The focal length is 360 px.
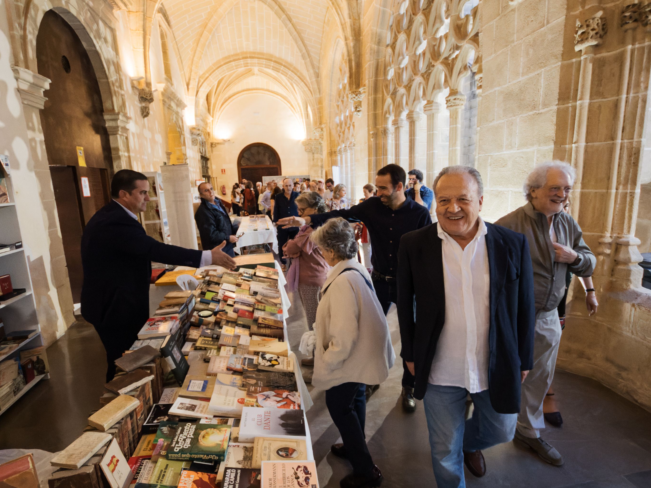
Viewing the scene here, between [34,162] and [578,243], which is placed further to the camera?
[34,162]

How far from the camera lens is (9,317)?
3317mm

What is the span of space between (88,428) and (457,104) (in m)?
5.40

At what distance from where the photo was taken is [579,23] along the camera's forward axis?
9.13 feet

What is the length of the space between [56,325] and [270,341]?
3.75 meters

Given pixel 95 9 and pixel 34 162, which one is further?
pixel 95 9

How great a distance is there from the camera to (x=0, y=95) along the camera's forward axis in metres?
3.74

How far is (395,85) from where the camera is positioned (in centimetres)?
729

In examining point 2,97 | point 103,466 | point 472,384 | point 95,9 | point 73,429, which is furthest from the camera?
point 95,9

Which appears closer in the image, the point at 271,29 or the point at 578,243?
the point at 578,243

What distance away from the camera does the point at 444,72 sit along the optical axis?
208 inches

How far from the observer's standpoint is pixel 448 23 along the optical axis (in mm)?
5473

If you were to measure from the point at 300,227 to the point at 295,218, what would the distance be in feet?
0.48

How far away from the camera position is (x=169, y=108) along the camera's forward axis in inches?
437

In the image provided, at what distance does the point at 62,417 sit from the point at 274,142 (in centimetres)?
2160

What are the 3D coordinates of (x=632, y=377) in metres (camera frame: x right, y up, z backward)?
(2.39, -1.04, -2.79)

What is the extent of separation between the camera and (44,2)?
462cm

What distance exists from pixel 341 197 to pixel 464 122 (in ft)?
10.6

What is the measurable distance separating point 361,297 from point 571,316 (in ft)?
7.68

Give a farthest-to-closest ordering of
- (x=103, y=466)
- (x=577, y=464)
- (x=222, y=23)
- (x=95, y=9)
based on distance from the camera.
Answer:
1. (x=222, y=23)
2. (x=95, y=9)
3. (x=577, y=464)
4. (x=103, y=466)

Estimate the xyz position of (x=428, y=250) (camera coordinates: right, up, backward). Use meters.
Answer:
(0.48, -0.03, -1.69)

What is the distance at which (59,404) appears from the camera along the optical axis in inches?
123

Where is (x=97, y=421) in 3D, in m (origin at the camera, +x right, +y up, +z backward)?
(-0.84, -0.66, -1.33)
